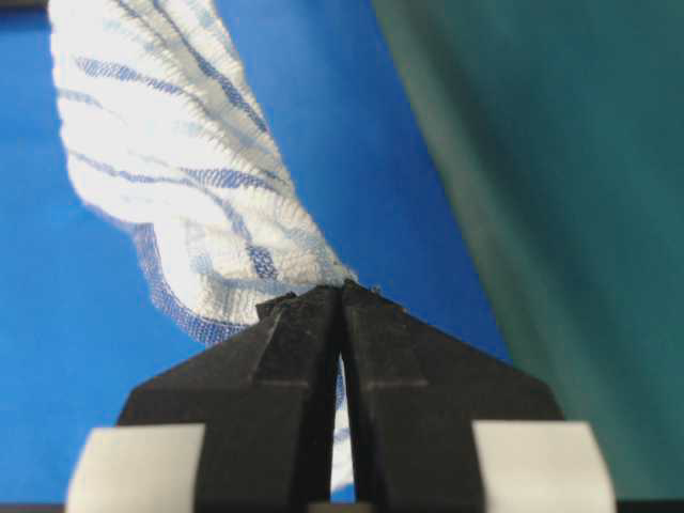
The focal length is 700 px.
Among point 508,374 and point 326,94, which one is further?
point 326,94

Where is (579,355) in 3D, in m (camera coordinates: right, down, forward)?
(0.174, 0.064, 0.498)

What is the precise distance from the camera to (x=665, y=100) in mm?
381

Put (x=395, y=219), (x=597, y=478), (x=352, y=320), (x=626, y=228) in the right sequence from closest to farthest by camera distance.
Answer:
(x=597, y=478) → (x=352, y=320) → (x=626, y=228) → (x=395, y=219)

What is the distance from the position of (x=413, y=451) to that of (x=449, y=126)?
54.5 centimetres

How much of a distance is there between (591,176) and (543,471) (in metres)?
0.403

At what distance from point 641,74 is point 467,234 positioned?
0.728 ft

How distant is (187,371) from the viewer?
91mm

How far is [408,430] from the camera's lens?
7.9cm

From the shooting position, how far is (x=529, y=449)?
7.7 cm

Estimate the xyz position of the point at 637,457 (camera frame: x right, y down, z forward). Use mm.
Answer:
(200, 128, 462)

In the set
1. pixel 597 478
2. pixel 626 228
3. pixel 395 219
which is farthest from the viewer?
pixel 395 219

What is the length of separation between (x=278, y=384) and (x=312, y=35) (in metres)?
0.618

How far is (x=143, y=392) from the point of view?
83mm

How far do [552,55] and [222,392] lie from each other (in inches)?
16.98

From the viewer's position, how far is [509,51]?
501 millimetres

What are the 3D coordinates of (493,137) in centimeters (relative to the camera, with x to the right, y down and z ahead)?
(12.1, -10.0, 54.0)

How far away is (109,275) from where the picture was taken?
1.677 feet

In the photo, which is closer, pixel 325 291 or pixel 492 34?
pixel 325 291

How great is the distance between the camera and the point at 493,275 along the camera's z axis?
0.571m

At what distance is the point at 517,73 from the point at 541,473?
1.514 feet

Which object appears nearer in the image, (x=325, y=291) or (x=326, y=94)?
(x=325, y=291)

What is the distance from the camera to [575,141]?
0.453 m
